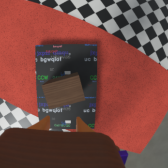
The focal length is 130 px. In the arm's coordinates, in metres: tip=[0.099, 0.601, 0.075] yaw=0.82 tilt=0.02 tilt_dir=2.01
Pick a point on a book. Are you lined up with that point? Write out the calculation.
Book: pixel (63, 65)
Where the gripper would land: (66, 100)
Error right in the picture ≈ -0.010 m
Error up in the picture ≈ 0.056 m
Picture right, in the arm's axes = (cos(yaw), sin(yaw)) = (cos(0.82), sin(0.82)) = (0.682, 0.731)
Picture up, in the arm's axes = (-sin(yaw), cos(yaw)) = (-0.731, 0.682)
Move = error right × picture right + error up × picture up = -0.010 × (0.682, 0.731) + 0.056 × (-0.731, 0.682) = (-0.048, 0.031) m
New position = tip + move = (0.099, 0.601) + (-0.048, 0.031) = (0.051, 0.632) m
Distance to move = √((-0.048)² + 0.031²) = 0.057 m
Lined up (within 0.02 m)? 0.057 ≥ 0.02, so no
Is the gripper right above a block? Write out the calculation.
Block: pixel (63, 90)
Where the gripper would land: (66, 100)
Error right in the picture ≈ -0.005 m
Error up in the picture ≈ 0.017 m
Picture right, in the arm's axes = (cos(yaw), sin(yaw)) = (cos(0.82), sin(0.82)) = (0.682, 0.731)
Picture up, in the arm's axes = (-sin(yaw), cos(yaw)) = (-0.731, 0.682)
Move = error right × picture right + error up × picture up = -0.005 × (0.682, 0.731) + 0.017 × (-0.731, 0.682) = (-0.016, 0.008) m
New position = tip + move = (0.099, 0.601) + (-0.016, 0.008) = (0.083, 0.609) m
Distance to move = √((-0.016)² + 0.008²) = 0.018 m
Lined up (within 0.02 m)? 0.018 < 0.02, so yes
